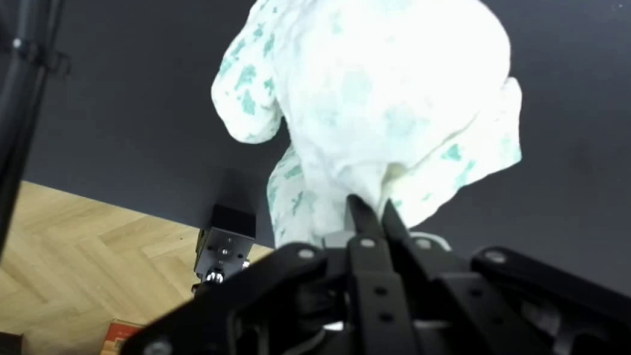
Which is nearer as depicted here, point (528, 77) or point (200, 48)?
point (200, 48)

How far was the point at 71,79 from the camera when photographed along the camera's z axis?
35.4 centimetres

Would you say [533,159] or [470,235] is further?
[470,235]

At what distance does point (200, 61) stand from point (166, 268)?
49.35 inches

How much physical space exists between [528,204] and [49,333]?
174.6 centimetres

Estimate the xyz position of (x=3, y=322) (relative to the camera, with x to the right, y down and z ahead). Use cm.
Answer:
(-112.7, 52.5, 154.6)

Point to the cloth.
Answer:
[385, 76]

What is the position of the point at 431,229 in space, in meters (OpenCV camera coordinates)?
(0.123, 0.056, 0.483)

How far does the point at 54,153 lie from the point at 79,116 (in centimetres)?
4.8

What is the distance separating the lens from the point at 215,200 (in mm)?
435

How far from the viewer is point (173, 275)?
1491 millimetres

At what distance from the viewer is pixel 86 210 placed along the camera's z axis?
1.305 meters

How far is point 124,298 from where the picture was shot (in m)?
1.538

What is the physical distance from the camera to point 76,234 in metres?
1.356

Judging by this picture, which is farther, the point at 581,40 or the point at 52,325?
the point at 52,325

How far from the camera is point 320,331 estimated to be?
0.124 meters

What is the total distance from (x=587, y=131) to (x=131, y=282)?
4.742 feet

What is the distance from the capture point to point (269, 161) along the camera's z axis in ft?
1.359
